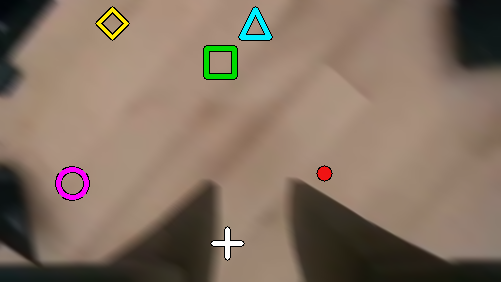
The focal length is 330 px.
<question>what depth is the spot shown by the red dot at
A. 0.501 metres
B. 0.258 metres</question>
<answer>B</answer>
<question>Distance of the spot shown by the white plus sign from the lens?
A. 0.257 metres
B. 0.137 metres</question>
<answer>A</answer>
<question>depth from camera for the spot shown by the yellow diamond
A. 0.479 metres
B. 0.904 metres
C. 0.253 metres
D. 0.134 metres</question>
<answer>C</answer>
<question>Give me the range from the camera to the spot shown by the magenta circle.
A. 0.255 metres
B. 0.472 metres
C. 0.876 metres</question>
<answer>A</answer>
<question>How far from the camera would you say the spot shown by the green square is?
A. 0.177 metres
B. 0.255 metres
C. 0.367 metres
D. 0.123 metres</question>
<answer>B</answer>
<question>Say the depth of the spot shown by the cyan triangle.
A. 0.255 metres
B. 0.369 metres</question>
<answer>A</answer>
